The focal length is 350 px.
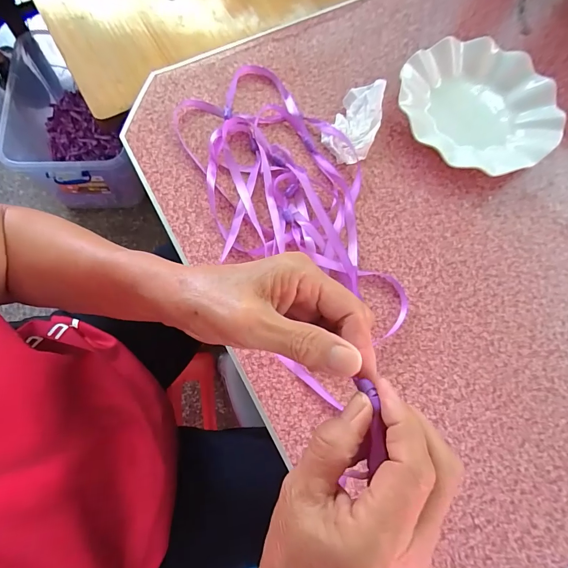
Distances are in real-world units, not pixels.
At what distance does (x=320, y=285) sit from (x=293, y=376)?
0.523 ft

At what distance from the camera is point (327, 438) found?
18.2cm

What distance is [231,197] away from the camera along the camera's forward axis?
38.5 centimetres

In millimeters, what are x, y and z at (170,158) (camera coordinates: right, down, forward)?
(-129, -140, 393)

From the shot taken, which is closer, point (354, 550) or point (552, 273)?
point (354, 550)

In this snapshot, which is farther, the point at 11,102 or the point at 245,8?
the point at 11,102

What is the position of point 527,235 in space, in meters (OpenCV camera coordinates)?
(0.265, -0.052, 0.403)

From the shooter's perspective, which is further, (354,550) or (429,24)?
(429,24)

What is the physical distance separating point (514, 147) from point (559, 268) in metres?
0.142

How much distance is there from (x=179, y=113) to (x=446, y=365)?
1.308ft

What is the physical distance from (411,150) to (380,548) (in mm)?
393

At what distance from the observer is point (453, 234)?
395mm

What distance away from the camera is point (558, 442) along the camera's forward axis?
34.1 cm

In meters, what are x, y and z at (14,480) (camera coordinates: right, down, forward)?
(-0.156, 0.114, 0.190)

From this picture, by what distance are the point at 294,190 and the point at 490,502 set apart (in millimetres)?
351

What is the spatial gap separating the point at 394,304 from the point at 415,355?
5.4 centimetres

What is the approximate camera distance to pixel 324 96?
0.434 m

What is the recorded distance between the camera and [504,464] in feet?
1.082

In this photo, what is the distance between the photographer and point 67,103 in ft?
3.573

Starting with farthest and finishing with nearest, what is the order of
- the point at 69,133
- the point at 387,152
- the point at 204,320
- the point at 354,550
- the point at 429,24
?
the point at 69,133, the point at 429,24, the point at 387,152, the point at 204,320, the point at 354,550

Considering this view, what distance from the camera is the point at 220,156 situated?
0.395m

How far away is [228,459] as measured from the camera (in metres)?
0.456

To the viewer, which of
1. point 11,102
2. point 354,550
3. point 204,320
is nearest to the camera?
point 354,550
